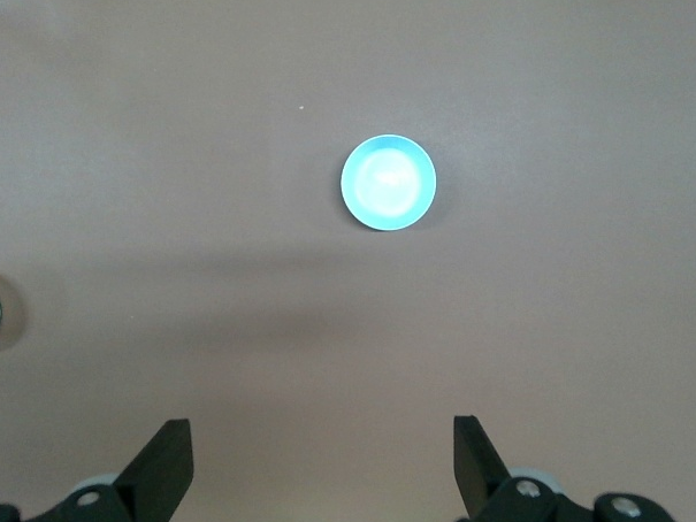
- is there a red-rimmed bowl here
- No
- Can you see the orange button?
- No
- Where in the image can you see a blue bowl? Write skip for anything that's not in the picture.
- (389, 182)
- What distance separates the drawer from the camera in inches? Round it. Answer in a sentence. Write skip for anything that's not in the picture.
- skip
